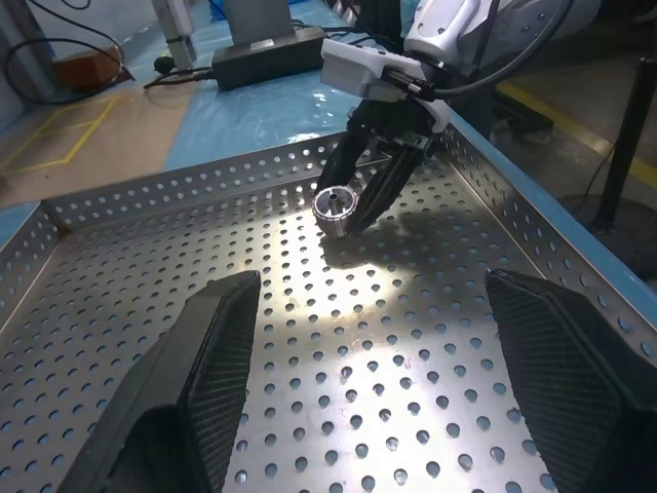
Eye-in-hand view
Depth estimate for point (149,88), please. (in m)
0.796m.
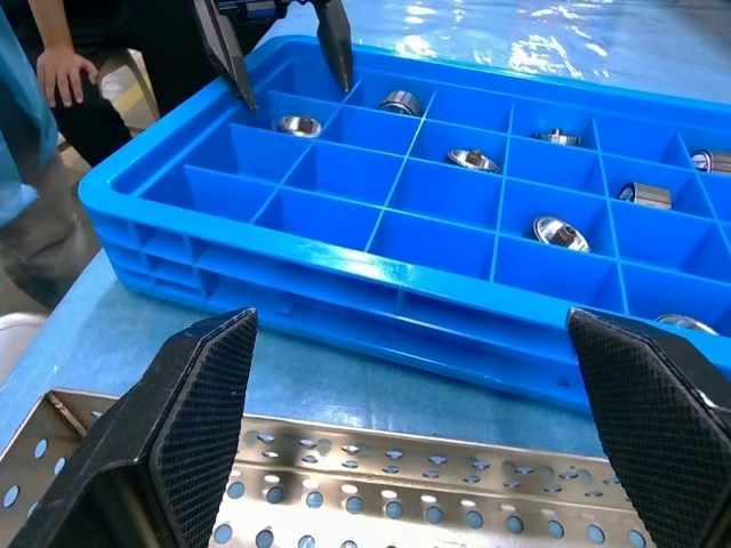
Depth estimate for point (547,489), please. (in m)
0.155m.
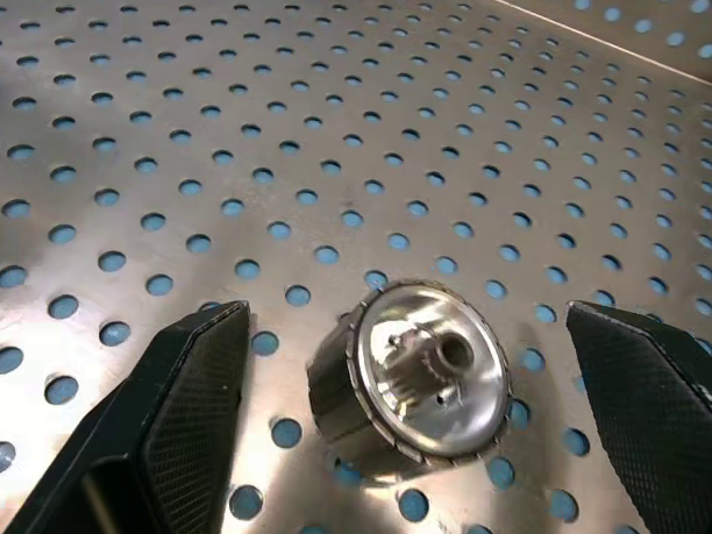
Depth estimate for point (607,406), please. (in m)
0.085m.
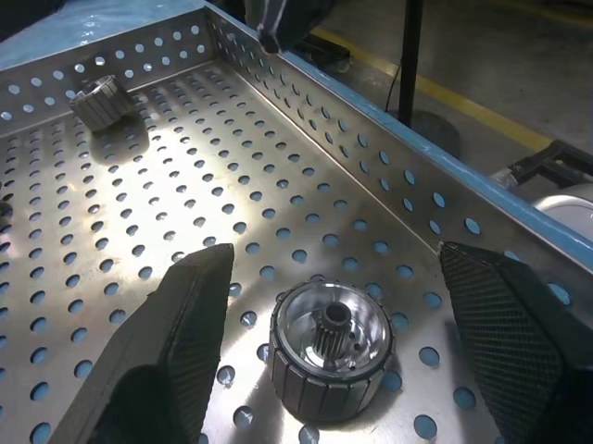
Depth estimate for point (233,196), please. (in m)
0.173m.
